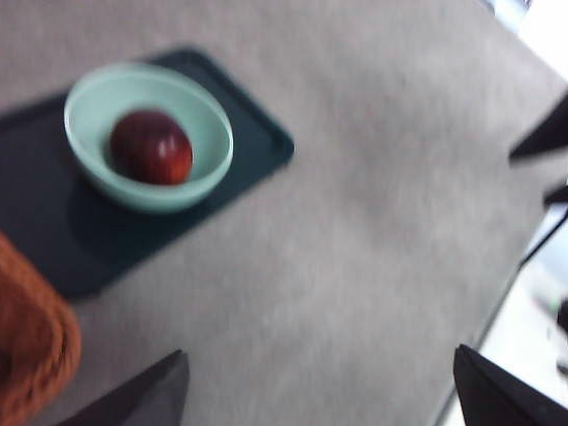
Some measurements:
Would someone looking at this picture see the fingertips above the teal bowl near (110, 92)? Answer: no
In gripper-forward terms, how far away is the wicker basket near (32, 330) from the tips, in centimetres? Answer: around 13.1 cm
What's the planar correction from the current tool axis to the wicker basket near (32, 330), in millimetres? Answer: 168 mm left, 68 mm down
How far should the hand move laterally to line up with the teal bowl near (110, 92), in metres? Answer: 0.173 m left
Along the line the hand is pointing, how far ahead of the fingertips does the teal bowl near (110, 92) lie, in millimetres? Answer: around 297 mm
